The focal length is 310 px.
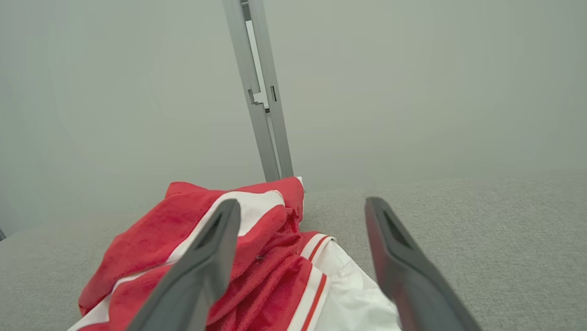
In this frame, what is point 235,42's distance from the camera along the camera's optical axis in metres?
0.705

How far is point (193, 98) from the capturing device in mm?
761

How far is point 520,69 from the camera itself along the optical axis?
2.118ft

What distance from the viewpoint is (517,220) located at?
339 mm

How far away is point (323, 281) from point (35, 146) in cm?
100.6

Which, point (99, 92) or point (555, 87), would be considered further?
point (99, 92)

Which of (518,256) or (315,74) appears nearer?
(518,256)

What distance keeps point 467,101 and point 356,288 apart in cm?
60.0

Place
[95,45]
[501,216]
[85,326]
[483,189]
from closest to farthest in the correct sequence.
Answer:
1. [85,326]
2. [501,216]
3. [483,189]
4. [95,45]

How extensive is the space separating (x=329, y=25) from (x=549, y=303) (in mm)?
598

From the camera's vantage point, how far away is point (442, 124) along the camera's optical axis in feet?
2.318

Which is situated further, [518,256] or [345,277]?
[518,256]

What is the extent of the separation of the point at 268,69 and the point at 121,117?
403mm

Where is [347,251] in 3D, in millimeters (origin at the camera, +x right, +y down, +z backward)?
(58, 91, -330)

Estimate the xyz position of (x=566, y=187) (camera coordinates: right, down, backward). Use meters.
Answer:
(0.347, 0.028, -0.392)

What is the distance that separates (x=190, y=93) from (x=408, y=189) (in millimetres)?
552

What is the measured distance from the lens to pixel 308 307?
21.0cm

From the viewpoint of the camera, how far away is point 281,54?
70.1cm

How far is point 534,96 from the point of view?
65.9 cm

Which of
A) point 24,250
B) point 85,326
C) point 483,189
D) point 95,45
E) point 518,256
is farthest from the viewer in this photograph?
point 95,45

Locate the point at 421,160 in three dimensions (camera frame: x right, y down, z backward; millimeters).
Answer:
(301, -11, -743)

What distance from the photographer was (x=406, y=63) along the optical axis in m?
0.671

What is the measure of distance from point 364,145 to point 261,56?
1.025 ft
